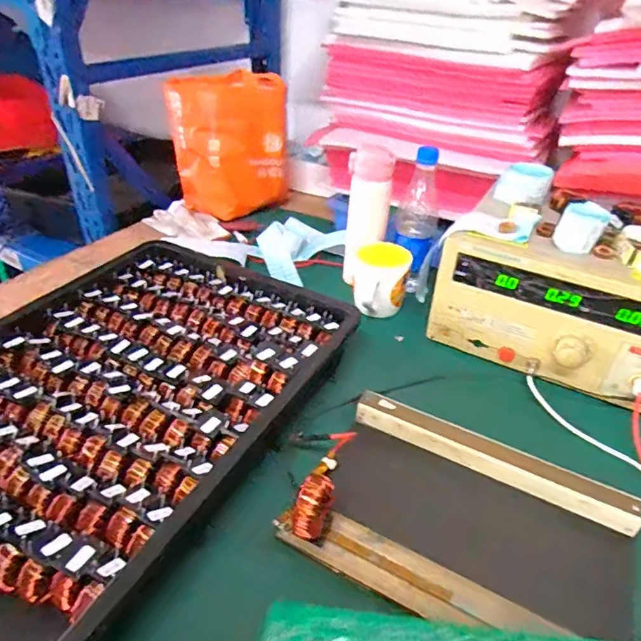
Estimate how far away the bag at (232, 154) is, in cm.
102.3
